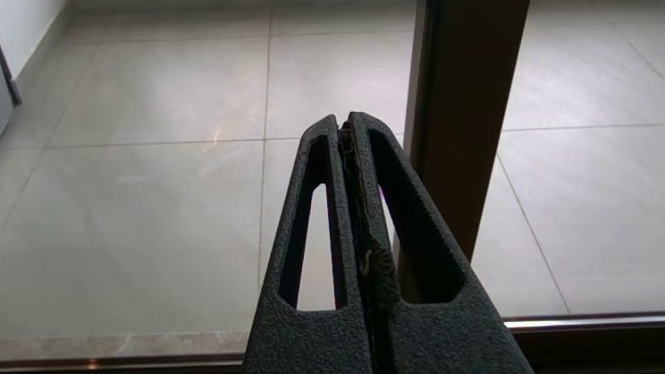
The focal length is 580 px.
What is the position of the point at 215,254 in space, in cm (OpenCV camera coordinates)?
(-26.3, 14.8, 127.4)

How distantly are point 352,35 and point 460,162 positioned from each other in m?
1.41

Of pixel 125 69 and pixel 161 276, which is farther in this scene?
pixel 125 69

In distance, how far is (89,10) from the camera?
2.07 metres

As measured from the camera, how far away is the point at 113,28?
2.00 meters

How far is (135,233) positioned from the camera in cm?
132.8

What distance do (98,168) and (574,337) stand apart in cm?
117.9

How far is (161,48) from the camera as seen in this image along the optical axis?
6.246ft

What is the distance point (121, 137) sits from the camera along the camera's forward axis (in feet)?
5.20

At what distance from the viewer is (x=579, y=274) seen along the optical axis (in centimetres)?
126.2

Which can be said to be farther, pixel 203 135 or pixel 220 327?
pixel 203 135

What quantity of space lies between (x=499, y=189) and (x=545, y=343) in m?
0.56

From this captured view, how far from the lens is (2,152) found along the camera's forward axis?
1.53 meters

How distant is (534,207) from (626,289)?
10.27 inches

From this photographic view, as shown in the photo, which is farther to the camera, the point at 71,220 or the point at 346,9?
the point at 346,9

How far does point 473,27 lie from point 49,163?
1328mm

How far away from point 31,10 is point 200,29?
21.65 inches

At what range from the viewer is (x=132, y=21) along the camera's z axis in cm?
203.8

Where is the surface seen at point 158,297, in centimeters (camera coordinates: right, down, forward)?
(-36.7, 22.9, 119.4)

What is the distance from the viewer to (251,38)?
6.393 feet

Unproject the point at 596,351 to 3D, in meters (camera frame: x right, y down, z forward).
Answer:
(0.410, 0.254, 0.935)
